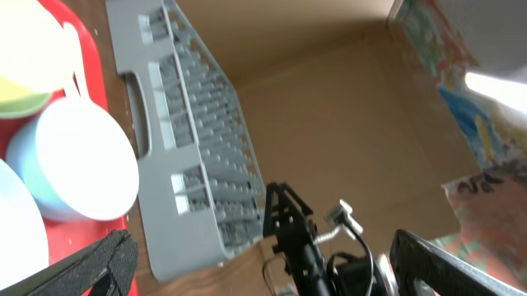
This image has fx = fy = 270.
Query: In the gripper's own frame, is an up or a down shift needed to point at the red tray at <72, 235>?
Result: Down.
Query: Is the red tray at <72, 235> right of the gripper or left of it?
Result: Left.
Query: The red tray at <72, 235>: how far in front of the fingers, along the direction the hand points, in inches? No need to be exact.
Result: About 5 inches.
